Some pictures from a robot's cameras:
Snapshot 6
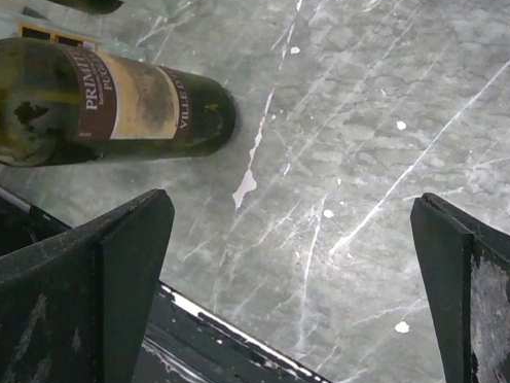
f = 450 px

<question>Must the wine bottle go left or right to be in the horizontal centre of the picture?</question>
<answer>right</answer>
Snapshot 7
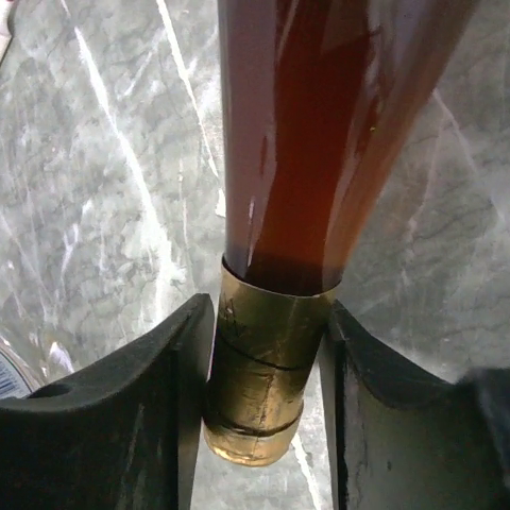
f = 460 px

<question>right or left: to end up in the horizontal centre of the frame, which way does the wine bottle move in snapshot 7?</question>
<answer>left</answer>
